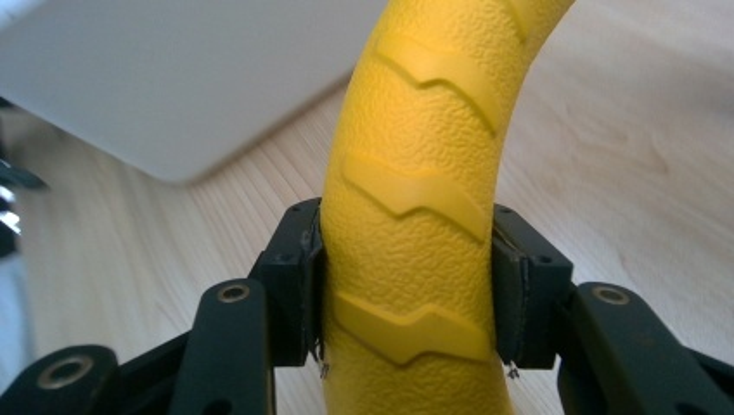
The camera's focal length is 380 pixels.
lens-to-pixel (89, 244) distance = 30 cm
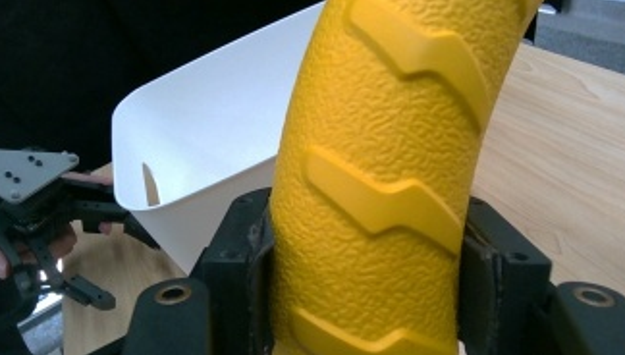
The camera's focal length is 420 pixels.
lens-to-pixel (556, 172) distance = 35 cm
